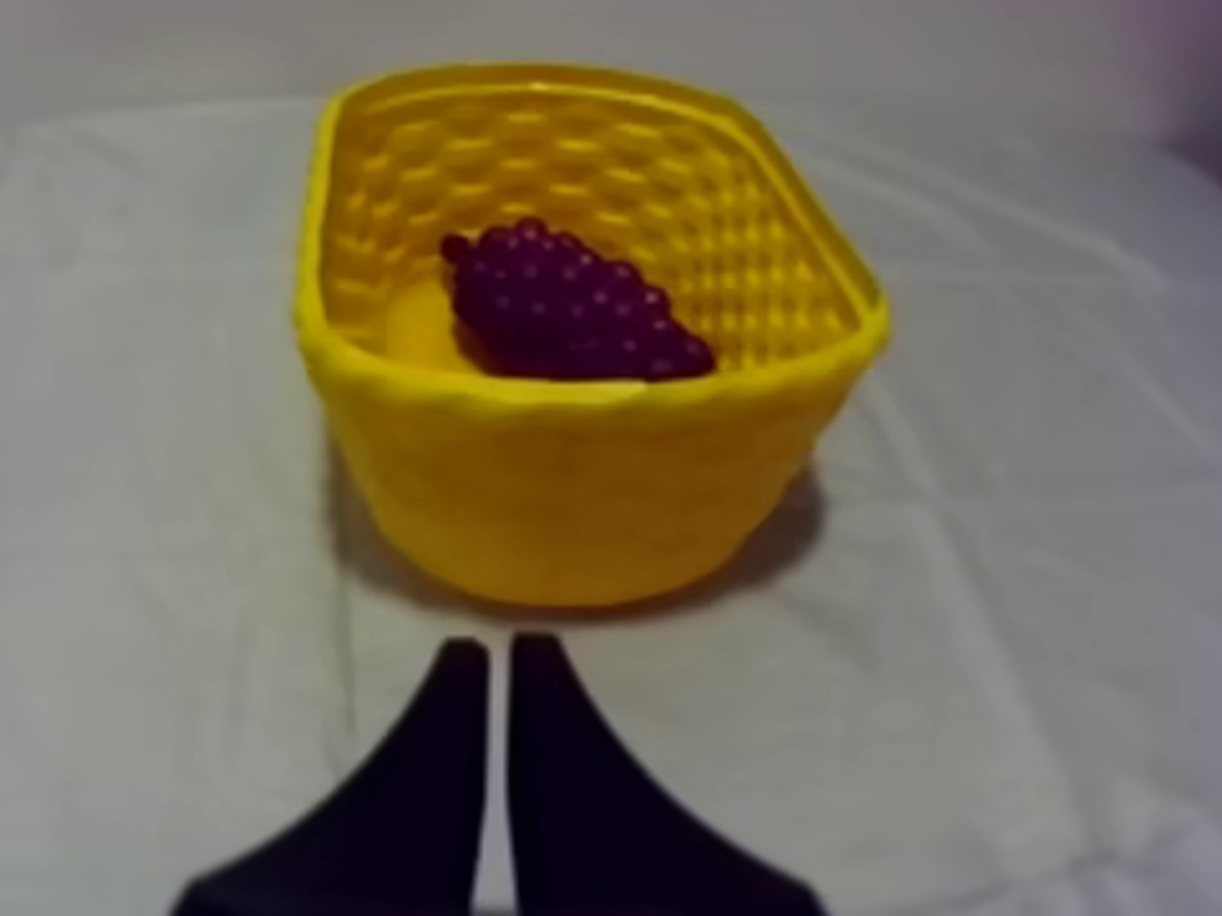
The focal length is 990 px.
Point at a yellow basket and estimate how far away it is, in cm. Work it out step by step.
Location: (565, 494)
Edges: (299, 336), (886, 336)
Apparent span = 886 - 299 = 587 px
True span ≈ 16.2 cm
Distance from the camera = focal length × true span / apparent span = 990 × 16.2 / 587 = 27.3 cm
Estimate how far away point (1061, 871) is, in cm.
25.2
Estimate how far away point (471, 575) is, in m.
0.301
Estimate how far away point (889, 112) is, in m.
0.629
